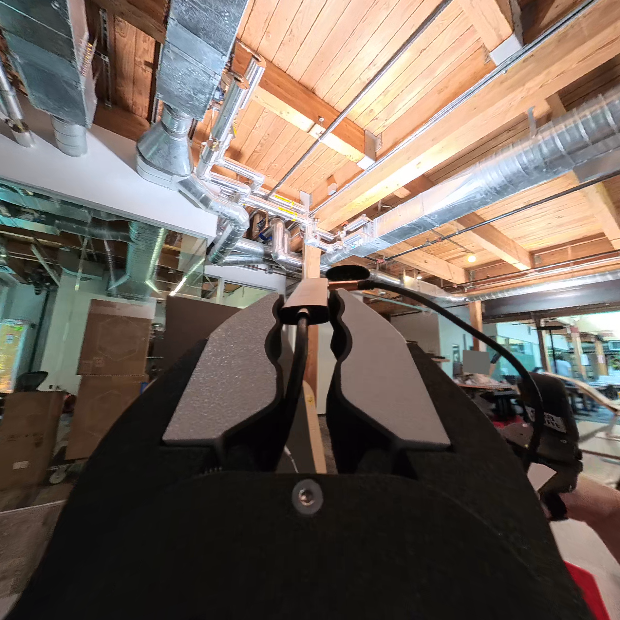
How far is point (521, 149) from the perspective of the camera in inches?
79.16

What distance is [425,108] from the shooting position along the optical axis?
2.36 metres

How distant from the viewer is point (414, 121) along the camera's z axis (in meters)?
2.43

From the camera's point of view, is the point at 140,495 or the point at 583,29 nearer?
the point at 140,495

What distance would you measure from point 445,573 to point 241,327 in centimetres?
8.3

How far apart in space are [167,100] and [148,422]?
2474mm

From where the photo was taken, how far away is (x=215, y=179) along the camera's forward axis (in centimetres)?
258.6

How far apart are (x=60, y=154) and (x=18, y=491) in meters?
2.81

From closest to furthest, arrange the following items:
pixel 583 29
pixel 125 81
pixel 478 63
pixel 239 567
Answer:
pixel 239 567, pixel 583 29, pixel 478 63, pixel 125 81

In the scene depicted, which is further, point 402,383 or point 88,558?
point 402,383

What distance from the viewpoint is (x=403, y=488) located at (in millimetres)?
50

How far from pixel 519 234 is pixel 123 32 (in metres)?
5.82

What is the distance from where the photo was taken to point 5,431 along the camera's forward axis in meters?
2.20

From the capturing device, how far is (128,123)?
2.59 meters

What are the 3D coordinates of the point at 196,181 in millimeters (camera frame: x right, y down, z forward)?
(-1130, -1265, 2615)

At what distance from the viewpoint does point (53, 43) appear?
1.45 meters

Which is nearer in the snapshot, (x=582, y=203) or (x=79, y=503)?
(x=79, y=503)

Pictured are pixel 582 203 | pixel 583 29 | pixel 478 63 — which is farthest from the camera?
pixel 582 203

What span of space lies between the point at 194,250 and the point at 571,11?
3585mm

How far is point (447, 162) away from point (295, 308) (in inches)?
150.64

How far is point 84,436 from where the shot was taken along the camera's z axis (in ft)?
7.73

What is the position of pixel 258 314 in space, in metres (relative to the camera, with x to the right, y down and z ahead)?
(-0.021, 0.002, 0.107)

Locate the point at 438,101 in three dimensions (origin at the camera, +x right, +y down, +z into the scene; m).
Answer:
(1.080, -1.753, 2.234)
